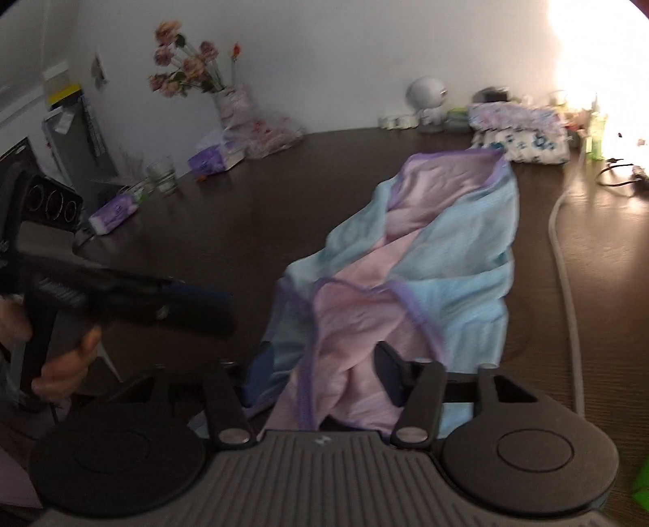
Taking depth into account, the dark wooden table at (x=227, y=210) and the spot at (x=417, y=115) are 521 millimeters apart.
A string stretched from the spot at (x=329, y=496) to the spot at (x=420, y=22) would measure 816 millimeters.
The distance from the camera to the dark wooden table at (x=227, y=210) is 538 millimeters.
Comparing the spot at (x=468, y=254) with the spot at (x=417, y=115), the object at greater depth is the spot at (x=417, y=115).
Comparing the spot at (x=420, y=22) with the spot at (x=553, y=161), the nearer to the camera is the spot at (x=553, y=161).
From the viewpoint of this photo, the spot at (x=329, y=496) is 39 millimeters away.
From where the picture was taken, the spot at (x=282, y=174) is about 623 millimeters away.
